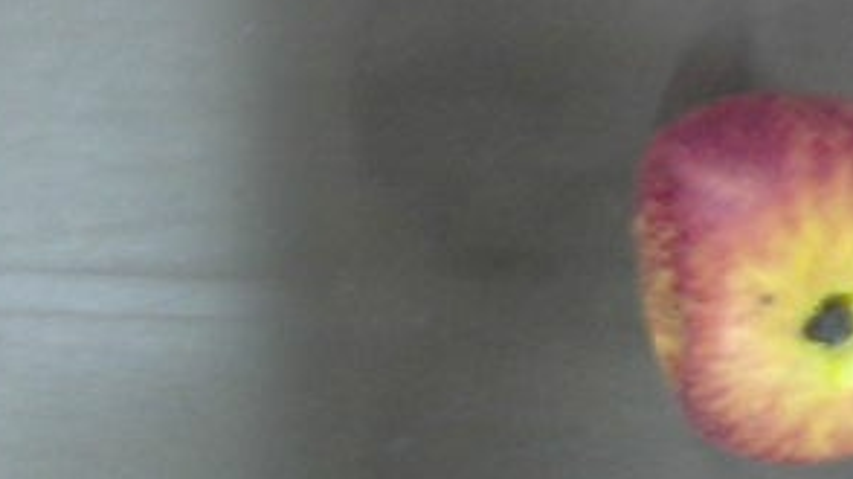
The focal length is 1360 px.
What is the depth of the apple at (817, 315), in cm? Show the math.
Real span ≈ 6.8 cm
Opposite edges: (783, 94), (839, 458)
Span in pixels = √((839 − 783)² + (458 − 94)²) = 368 px
Distance = focal length × real span / span in pixels = 1360 × 6.8 / 368 = 25.1 cm
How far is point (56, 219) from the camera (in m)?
0.304
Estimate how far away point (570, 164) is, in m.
0.298
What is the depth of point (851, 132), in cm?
24.6
